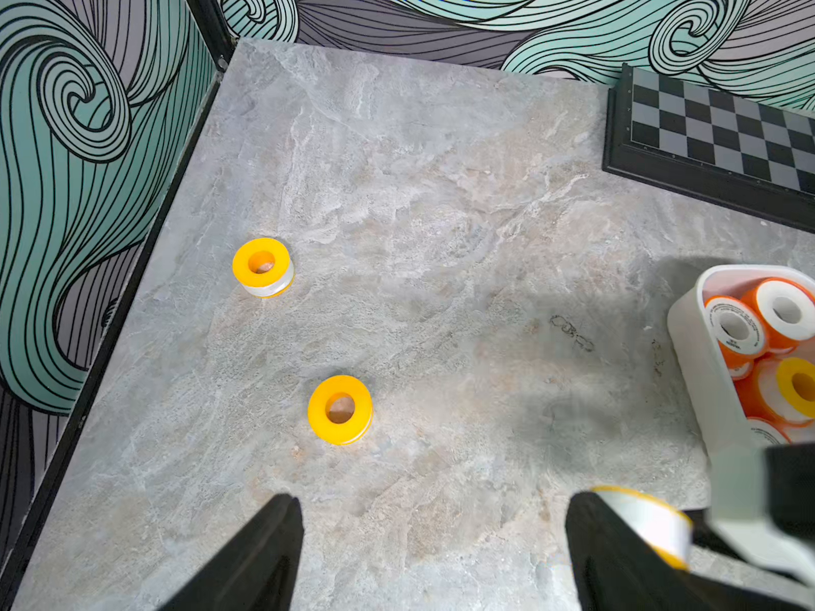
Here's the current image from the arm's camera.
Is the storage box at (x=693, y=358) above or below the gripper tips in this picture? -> In the picture, the storage box at (x=693, y=358) is above the gripper tips.
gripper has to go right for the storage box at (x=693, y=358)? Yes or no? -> yes
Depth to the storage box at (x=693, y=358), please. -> The depth is 36.9 centimeters.
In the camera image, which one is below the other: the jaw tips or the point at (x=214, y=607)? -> In the camera image, the point at (x=214, y=607) is below the jaw tips.
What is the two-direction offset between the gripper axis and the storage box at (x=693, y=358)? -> Move the gripper 27.9 centimeters to the right and 12.2 centimeters down.
